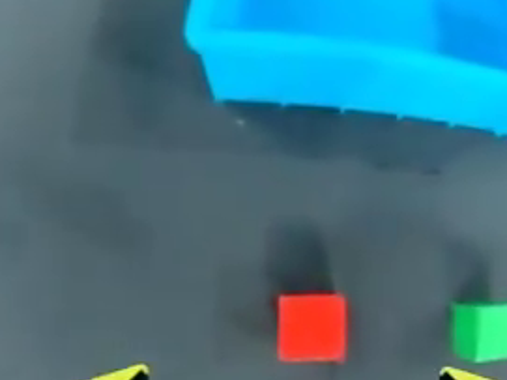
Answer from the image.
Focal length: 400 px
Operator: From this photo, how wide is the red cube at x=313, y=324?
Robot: About 0.032 m across.
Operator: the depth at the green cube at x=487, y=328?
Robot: Roughly 0.183 m from the viewpoint.
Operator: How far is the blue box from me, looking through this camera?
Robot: Around 0.233 m.
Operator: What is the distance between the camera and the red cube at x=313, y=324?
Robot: Estimated at 0.177 m.
